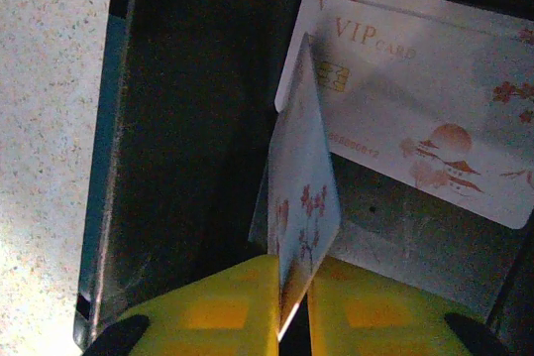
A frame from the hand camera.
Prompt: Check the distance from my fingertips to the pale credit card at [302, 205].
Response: Straight-line range from the fingertips to the pale credit card at [302, 205]: 18 millimetres.

